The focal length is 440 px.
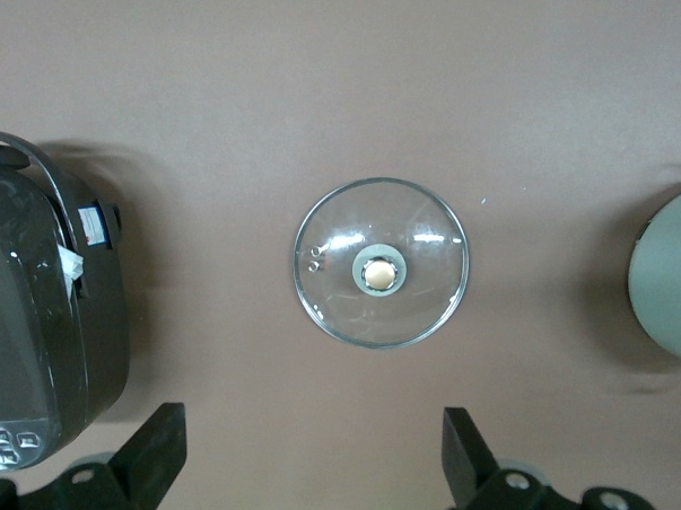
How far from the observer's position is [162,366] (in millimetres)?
646

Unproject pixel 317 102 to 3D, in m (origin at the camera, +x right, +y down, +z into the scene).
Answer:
(-0.030, -0.200, 0.576)

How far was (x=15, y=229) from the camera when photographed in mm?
440

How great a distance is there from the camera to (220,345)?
0.636m

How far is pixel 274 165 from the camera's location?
59.2 cm

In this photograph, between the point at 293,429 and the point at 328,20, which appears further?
the point at 293,429

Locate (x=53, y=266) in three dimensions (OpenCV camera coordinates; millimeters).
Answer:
(-303, 13, 460)

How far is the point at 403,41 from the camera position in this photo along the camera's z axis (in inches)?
22.01

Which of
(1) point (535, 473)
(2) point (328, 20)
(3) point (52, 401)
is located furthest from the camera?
(1) point (535, 473)

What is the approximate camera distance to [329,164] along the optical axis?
58.8cm

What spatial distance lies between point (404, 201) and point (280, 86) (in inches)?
8.74

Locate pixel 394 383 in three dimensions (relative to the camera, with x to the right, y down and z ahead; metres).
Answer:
(0.079, 0.186, 0.630)

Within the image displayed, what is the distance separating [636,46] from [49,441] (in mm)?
837

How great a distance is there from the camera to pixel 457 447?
0.421ft

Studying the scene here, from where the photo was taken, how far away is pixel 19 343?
442 millimetres

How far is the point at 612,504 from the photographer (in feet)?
0.305

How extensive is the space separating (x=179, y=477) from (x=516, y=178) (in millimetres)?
669

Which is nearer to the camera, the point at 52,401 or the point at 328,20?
the point at 52,401

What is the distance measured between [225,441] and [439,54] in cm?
62.7

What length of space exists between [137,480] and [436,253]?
1.702 ft

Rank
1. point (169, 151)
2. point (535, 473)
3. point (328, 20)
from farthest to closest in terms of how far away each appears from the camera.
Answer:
point (535, 473)
point (169, 151)
point (328, 20)

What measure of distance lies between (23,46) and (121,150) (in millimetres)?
180

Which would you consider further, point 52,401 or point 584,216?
point 584,216
